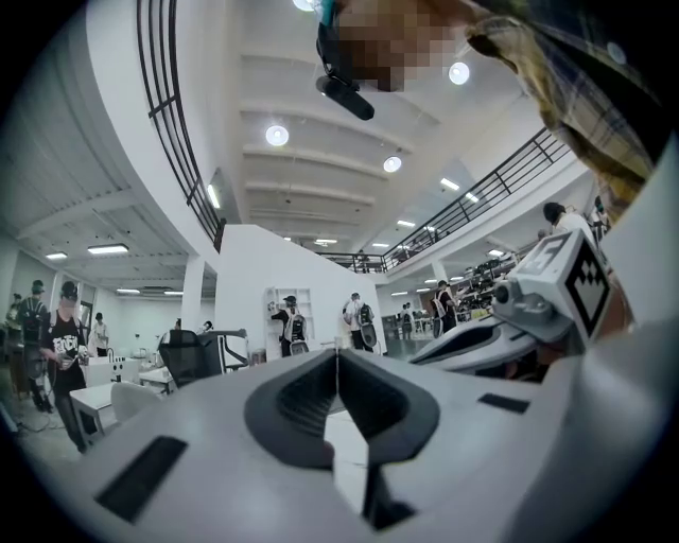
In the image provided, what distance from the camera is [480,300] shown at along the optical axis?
325.0 cm

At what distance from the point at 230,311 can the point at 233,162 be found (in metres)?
3.824

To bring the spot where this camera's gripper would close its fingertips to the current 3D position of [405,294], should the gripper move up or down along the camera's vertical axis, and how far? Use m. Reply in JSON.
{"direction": "down", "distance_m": 1.102}

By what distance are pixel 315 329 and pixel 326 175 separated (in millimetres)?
5051

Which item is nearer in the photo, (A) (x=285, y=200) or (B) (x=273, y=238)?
(B) (x=273, y=238)

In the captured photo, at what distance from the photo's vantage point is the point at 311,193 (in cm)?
561.3

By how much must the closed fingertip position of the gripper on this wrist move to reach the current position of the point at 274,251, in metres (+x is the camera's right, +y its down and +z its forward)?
(-1.498, -0.512, 3.466)

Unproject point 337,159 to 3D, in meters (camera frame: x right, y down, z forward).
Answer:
(0.000, -3.640, 4.566)

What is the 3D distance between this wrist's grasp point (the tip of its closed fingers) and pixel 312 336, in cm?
331.1

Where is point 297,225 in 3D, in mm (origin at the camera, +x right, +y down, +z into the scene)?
(-1932, -2213, 7362)

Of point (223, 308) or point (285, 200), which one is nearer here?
point (223, 308)

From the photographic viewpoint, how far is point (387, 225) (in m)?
6.738

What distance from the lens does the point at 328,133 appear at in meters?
3.760

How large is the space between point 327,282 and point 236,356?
247.7cm

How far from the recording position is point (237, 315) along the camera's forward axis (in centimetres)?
279.9

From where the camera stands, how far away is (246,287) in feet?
10.024

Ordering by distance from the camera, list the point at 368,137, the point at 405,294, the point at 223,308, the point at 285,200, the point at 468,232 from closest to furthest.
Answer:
the point at 223,308
the point at 468,232
the point at 368,137
the point at 285,200
the point at 405,294

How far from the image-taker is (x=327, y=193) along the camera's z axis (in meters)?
5.719

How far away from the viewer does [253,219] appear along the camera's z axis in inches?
250.15

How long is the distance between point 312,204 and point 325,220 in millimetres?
1144

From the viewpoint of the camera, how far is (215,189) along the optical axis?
166.66 inches

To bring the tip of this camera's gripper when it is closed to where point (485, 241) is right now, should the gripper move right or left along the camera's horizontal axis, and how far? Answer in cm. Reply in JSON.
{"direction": "right", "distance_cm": 395.4}

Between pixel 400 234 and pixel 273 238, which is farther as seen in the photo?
pixel 400 234

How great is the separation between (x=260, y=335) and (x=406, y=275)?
16.080 feet

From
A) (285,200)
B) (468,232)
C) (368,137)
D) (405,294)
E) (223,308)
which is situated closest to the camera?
(223,308)

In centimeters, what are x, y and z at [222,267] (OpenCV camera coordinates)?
(-250.6, -7.9, 302.4)

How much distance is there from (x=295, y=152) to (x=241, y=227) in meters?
2.816
